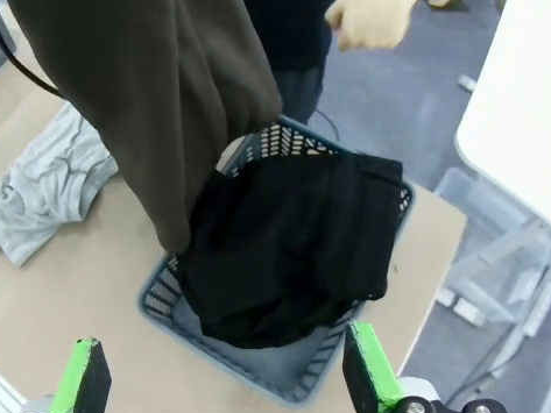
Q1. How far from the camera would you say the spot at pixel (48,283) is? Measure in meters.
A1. around 0.568 meters

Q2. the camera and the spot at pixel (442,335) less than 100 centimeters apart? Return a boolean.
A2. false

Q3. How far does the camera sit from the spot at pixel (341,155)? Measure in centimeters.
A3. around 50.4 centimeters

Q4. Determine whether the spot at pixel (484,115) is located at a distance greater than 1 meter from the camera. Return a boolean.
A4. false

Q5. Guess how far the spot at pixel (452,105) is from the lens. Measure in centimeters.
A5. around 181.6 centimeters

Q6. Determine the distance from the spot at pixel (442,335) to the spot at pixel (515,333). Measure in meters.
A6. around 0.321 meters

